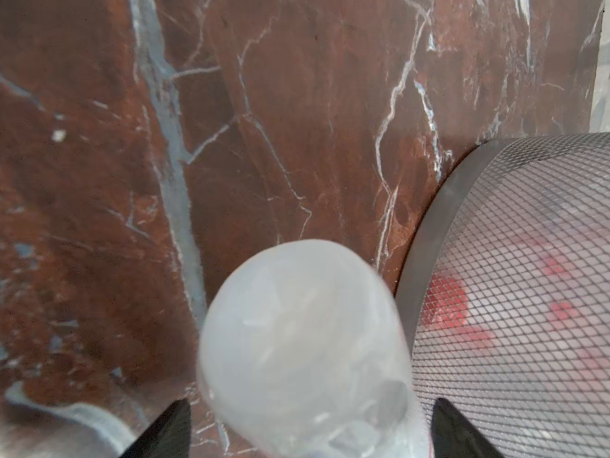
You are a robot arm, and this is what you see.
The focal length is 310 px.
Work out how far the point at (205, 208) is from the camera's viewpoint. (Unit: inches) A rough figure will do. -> around 4 inches
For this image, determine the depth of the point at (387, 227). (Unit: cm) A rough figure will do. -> around 16 centimetres
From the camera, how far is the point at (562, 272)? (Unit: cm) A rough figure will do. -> around 12 centimetres
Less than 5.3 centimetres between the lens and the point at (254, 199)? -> no
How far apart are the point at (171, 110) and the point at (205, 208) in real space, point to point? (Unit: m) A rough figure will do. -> around 0.03 metres
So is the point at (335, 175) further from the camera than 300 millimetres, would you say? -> no
